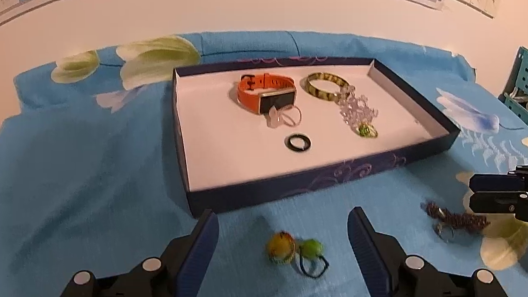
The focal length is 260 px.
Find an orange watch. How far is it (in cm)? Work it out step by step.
Location: (283, 95)
Opposite edges: (237, 93), (295, 93)
Size in the image = 295 - 237 = 58 px
Physical size ≈ 6.2 cm
Depth = focal length * physical size / size in the image = 260 * 6.2 / 58 = 27.8 cm
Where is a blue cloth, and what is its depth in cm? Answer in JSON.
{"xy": [76, 186], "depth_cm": 16.2}
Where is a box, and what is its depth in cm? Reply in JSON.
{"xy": [237, 161], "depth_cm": 21.4}
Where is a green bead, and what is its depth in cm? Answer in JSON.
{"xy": [311, 248], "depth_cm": 15.4}
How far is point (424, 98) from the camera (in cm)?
29.7
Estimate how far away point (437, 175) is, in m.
0.233
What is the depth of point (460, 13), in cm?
44.6
